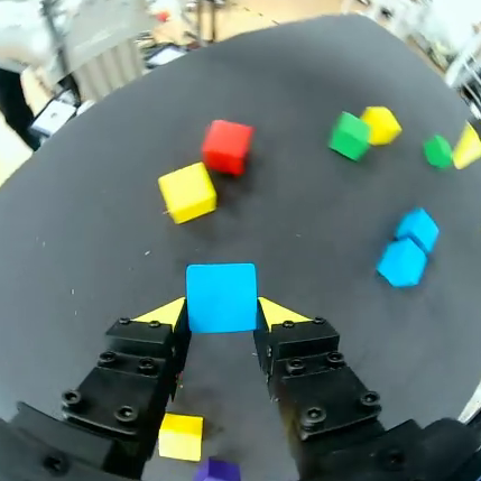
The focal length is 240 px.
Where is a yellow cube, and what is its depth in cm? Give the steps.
Position in the image: (186, 188)
Edges: (165, 201), (212, 184)
Apparent size = √((212 - 165)² + (201 - 184)²) = 50 px
Physical size ≈ 3.5 cm
Depth = focal length × physical size / apparent size = 240 × 3.5 / 50 = 16.8 cm
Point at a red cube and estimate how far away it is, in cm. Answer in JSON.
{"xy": [227, 144], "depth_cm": 17.4}
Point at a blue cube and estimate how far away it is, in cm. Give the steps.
Position in the image: (221, 290)
Edges: (186, 298), (256, 298)
Apparent size = 256 - 186 = 70 px
Physical size ≈ 2.9 cm
Depth = focal length × physical size / apparent size = 240 × 2.9 / 70 = 9.9 cm
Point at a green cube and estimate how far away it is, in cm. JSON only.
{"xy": [351, 132], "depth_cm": 18.6}
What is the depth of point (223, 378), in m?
0.149
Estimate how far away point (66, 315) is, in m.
0.156
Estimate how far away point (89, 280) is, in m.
0.168
